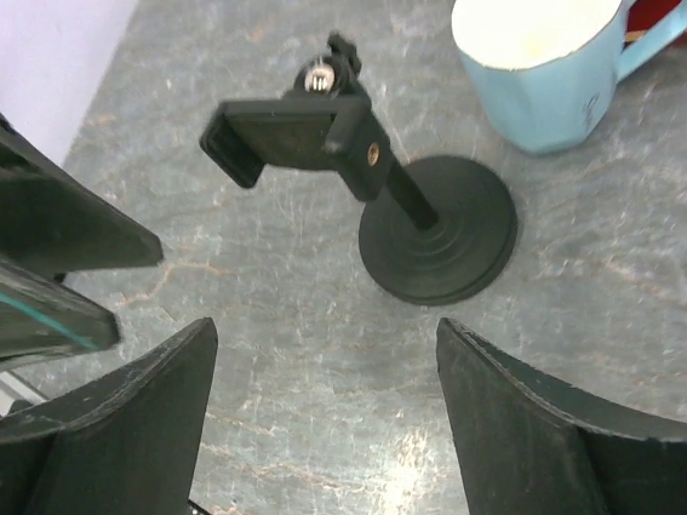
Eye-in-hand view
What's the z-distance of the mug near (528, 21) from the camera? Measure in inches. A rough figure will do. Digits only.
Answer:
9
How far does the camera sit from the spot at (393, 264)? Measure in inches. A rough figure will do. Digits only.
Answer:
13
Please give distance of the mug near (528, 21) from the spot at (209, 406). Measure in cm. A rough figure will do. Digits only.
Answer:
35
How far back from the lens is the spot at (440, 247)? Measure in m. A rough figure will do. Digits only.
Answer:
0.32
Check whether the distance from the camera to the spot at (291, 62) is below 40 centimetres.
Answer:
no
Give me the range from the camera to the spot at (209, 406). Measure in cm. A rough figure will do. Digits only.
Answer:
39
